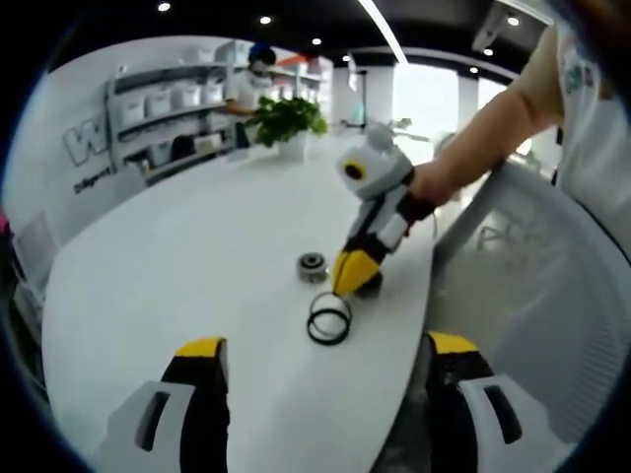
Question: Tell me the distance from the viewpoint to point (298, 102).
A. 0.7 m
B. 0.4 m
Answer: A.

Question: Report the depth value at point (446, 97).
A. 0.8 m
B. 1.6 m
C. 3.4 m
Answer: C.

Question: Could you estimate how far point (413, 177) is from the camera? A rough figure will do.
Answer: 0.2 m

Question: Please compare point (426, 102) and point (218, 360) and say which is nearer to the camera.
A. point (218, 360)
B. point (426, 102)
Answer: A.

